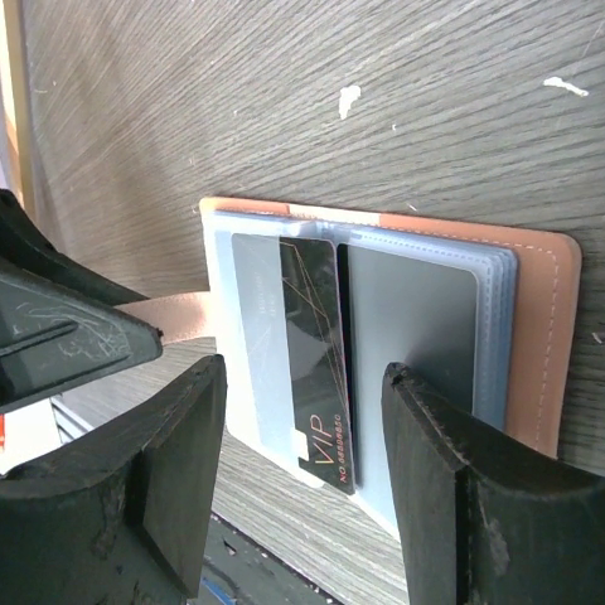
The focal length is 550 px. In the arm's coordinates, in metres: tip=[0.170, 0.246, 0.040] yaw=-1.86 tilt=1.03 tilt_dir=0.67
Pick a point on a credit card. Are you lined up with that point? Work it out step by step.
Credit card: at (318, 359)
Spot straight below the gripper: (355, 357)
Error right in the image ≈ -0.015 m
Error up in the image ≈ -0.006 m
Image right, in the arm's axes = (cos(yaw), sin(yaw)) = (cos(-1.86), sin(-1.86)) = (-0.285, -0.958)
Image up, in the arm's axes = (-sin(yaw), cos(yaw)) = (0.958, -0.285)
Move = error right × image right + error up × image up = -0.015 × (-0.285, -0.958) + (-0.006) × (0.958, -0.285) = (-0.001, 0.016) m
New position = tip + move = (0.170, 0.246) + (-0.001, 0.016) = (0.169, 0.262) m
Length of the move = √((-0.001)² + 0.016²) = 0.016 m
Lined up (within 0.02 m)? 0.016 < 0.02, so yes
